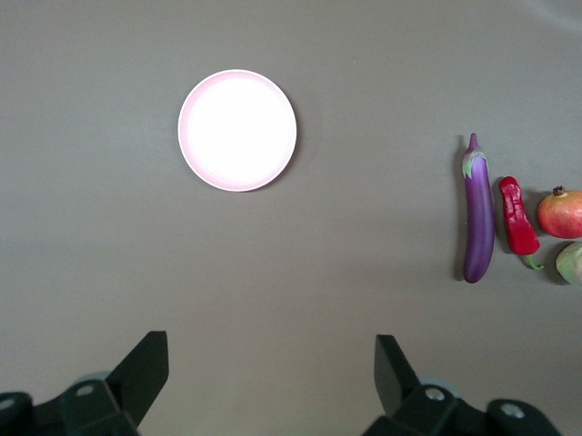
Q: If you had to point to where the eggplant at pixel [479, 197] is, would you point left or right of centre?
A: Right
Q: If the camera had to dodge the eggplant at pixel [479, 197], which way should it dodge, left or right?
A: Left
